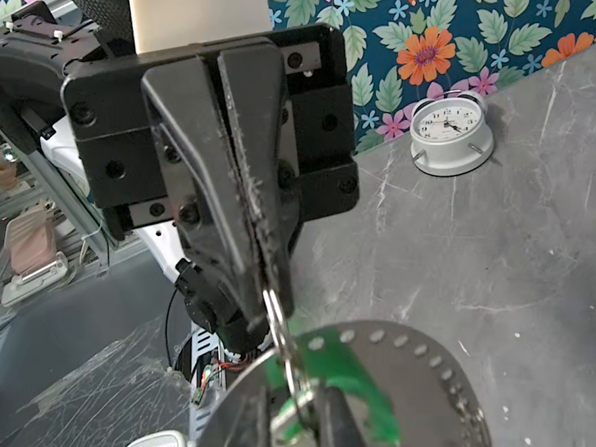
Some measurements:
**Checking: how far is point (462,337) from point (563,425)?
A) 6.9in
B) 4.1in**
B) 4.1in

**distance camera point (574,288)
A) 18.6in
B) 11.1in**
A) 18.6in

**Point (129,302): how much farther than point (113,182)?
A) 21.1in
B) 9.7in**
A) 21.1in

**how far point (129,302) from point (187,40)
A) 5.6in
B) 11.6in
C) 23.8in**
C) 23.8in

